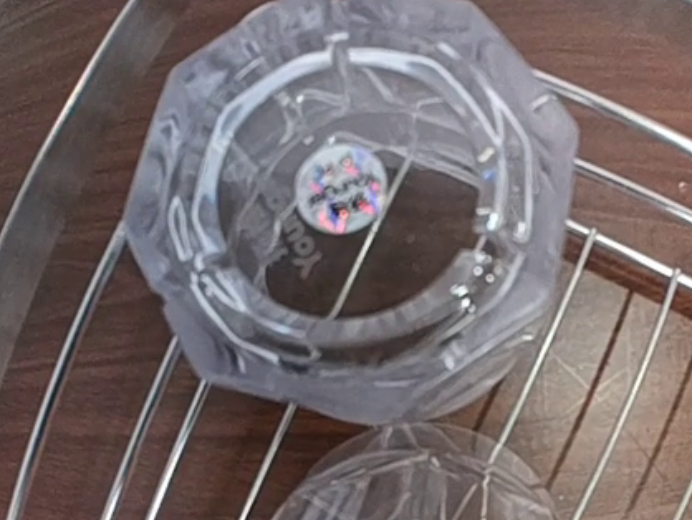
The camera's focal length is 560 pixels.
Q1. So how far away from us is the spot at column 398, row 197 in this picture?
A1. 7.7 cm

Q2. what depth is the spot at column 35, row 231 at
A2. 9.6 cm

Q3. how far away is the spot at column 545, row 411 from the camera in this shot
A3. 16.9 cm

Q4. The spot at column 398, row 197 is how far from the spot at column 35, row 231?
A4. 6.9 cm

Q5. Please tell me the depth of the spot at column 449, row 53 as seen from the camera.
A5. 7.7 cm

